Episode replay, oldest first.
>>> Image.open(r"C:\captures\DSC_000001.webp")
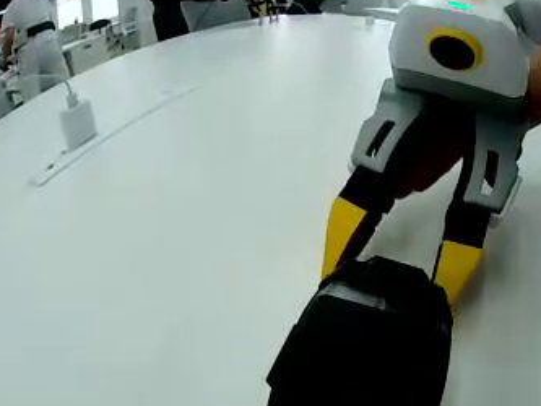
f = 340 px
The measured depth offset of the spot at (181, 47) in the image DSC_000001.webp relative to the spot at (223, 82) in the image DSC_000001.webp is 39.0 centimetres.
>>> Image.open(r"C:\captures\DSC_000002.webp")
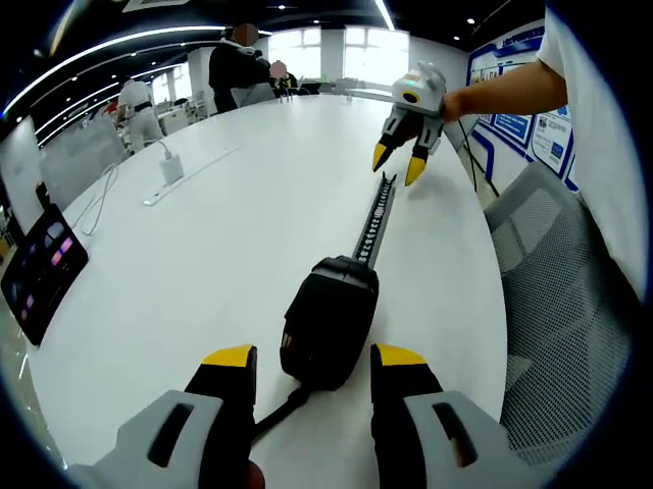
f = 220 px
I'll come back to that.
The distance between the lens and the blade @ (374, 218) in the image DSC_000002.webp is 27.6 centimetres.
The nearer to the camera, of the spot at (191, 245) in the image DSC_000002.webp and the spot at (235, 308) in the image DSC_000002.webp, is the spot at (235, 308) in the image DSC_000002.webp.
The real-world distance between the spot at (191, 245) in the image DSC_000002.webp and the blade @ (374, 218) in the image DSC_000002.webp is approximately 24.3 centimetres.
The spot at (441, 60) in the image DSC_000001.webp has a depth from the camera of 14.1 centimetres.
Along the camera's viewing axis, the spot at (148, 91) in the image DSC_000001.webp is 57.4 centimetres out.
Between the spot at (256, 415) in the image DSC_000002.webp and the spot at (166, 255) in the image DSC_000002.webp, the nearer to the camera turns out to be the spot at (256, 415) in the image DSC_000002.webp.
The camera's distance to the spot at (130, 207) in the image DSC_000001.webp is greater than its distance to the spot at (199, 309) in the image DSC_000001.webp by 9.1 centimetres.
